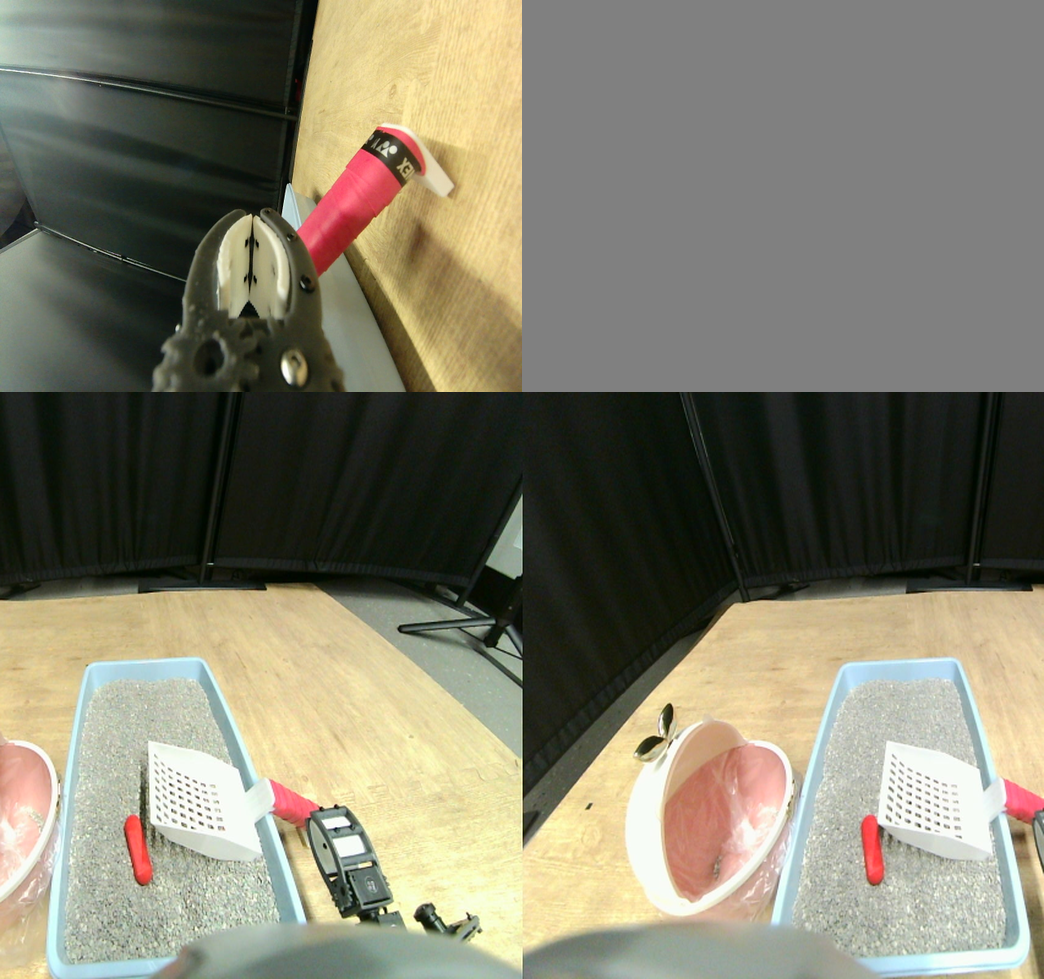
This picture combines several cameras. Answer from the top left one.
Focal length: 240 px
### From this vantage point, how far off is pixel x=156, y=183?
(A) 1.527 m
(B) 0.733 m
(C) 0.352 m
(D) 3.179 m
(B)

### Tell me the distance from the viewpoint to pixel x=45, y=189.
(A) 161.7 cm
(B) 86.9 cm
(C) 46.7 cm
(B)

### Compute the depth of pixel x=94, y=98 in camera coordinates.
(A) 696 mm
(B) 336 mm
(A)

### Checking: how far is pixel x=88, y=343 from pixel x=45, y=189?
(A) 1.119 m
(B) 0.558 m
(B)

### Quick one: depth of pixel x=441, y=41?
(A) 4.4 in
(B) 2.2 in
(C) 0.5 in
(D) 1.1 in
(A)

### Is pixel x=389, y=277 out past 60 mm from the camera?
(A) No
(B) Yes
(B)

